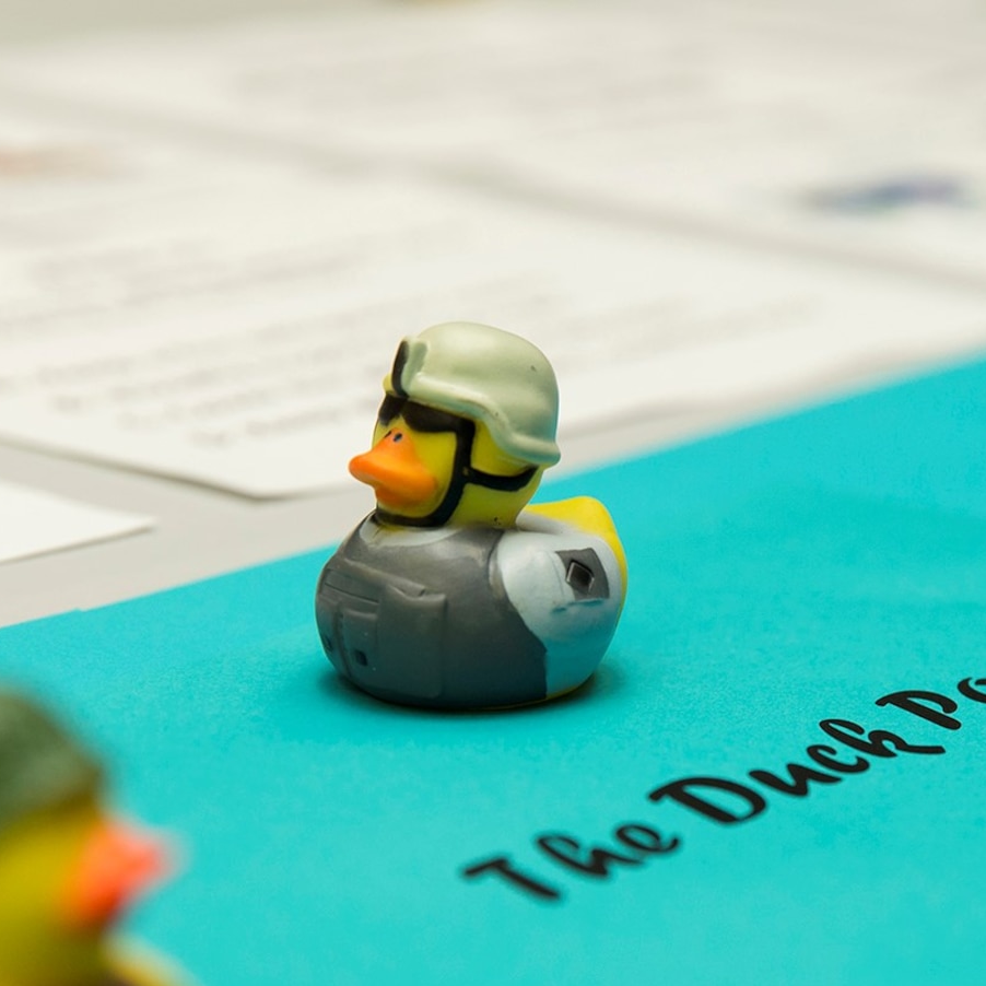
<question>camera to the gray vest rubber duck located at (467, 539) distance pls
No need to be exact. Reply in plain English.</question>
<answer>The gray vest rubber duck located at (467, 539) has a depth from the camera of 53 centimetres.</answer>
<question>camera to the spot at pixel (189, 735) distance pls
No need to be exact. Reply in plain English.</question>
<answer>The spot at pixel (189, 735) has a depth from the camera of 53 centimetres.</answer>
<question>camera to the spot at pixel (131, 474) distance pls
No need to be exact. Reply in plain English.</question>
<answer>The spot at pixel (131, 474) has a depth from the camera of 66 centimetres.</answer>
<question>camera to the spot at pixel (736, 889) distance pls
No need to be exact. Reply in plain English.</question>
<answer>The spot at pixel (736, 889) has a depth from the camera of 48 centimetres.</answer>
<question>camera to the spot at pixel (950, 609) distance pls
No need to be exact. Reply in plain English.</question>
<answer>The spot at pixel (950, 609) has a depth from the camera of 60 centimetres.</answer>
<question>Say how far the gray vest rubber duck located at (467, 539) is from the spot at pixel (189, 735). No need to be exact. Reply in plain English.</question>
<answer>The distance of the gray vest rubber duck located at (467, 539) from the spot at pixel (189, 735) is about 5 centimetres.</answer>
